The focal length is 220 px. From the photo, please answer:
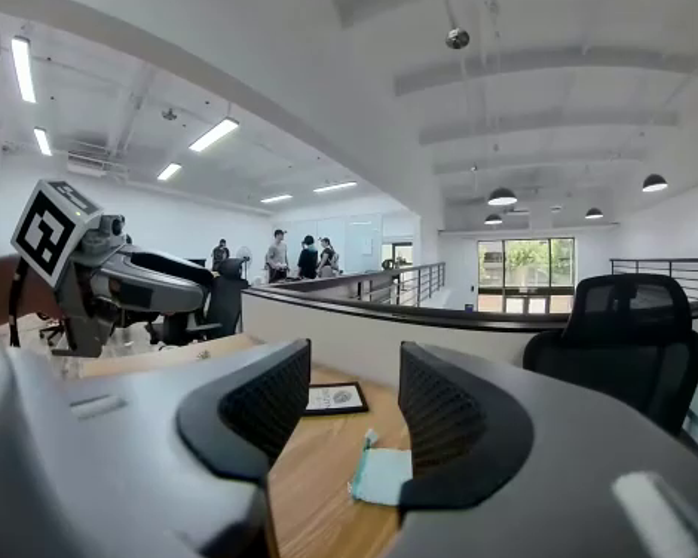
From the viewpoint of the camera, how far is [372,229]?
18.394ft

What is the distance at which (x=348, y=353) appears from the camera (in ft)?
2.884

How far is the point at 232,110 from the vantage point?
2713mm

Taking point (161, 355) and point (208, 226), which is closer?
point (161, 355)

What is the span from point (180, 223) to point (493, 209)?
873.1cm

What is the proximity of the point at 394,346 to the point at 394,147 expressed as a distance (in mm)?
3022

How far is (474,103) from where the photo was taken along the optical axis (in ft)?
8.593

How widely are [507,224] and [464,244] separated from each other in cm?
138.7

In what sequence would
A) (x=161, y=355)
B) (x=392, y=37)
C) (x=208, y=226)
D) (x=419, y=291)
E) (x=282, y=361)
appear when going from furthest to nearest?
(x=208, y=226)
(x=419, y=291)
(x=392, y=37)
(x=161, y=355)
(x=282, y=361)

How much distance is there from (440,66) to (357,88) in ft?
4.607

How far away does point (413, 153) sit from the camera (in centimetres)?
369.7

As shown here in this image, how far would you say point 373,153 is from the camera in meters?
2.330

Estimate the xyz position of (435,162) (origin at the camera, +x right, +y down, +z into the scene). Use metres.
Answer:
(2.106, -2.735, 4.662)

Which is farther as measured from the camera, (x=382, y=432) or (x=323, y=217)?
(x=323, y=217)

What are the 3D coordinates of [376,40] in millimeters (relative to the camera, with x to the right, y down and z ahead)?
(319, -2736, 1700)

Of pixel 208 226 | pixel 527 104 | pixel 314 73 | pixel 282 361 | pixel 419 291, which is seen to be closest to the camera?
pixel 282 361

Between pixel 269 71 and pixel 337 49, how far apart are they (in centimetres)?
112.8

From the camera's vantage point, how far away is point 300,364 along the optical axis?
9.8 centimetres

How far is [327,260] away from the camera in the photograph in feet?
15.079

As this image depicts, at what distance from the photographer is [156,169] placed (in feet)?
13.481

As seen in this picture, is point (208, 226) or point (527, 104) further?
point (208, 226)

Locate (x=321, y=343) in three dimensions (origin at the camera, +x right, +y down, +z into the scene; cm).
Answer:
(-11.5, 27.4, 94.7)

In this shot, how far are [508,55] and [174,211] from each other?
7.476 meters
